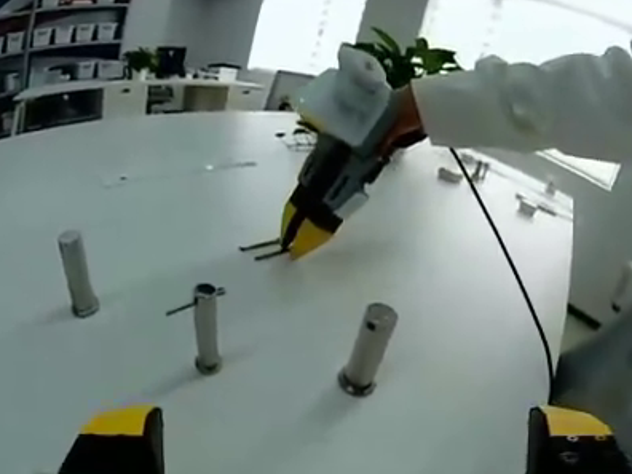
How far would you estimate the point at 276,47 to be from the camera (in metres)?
3.57

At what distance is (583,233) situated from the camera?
5.791ft

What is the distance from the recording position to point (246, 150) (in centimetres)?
69.7

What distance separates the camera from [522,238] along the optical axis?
582 mm

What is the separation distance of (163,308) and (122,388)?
0.08m

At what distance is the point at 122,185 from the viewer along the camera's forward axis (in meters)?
0.44

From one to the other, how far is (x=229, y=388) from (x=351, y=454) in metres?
0.09

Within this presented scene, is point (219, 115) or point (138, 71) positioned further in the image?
point (138, 71)

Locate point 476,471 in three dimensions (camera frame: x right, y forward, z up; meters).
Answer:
(0.100, 0.158, -0.148)

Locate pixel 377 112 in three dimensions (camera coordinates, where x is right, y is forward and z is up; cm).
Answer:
(4.9, 26.2, 10.3)

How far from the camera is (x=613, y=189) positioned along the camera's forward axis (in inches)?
61.66

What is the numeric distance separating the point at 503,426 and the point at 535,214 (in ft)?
2.62

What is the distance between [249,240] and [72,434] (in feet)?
0.88

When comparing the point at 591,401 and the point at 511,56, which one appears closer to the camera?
the point at 591,401

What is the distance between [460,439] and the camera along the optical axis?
181mm

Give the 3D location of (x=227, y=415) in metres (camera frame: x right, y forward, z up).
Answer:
(-0.055, 0.177, -0.105)

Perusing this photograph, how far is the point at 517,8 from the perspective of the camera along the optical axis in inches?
68.37

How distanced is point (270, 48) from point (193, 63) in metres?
1.94

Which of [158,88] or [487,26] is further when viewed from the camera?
[158,88]

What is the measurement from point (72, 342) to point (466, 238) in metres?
0.53

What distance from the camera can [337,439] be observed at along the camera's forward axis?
6.88 inches

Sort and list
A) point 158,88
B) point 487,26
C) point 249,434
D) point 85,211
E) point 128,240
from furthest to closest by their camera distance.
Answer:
point 158,88, point 487,26, point 85,211, point 128,240, point 249,434

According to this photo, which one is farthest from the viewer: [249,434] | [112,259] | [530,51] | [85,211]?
[530,51]
